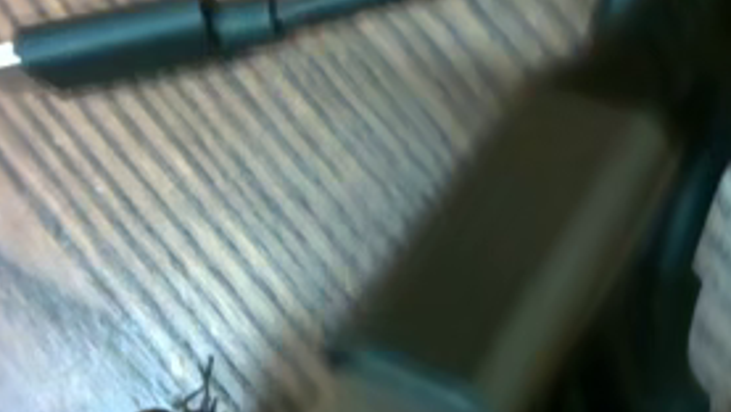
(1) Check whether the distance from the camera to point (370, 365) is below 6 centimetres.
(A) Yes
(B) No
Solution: A
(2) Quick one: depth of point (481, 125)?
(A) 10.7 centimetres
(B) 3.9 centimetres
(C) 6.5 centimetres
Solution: A
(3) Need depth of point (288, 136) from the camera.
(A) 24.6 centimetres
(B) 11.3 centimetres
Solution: B
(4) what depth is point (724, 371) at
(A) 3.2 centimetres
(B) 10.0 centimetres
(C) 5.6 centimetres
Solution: B
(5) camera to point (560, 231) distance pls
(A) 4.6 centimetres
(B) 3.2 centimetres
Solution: A
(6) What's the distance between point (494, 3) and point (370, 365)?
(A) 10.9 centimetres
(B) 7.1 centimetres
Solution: B
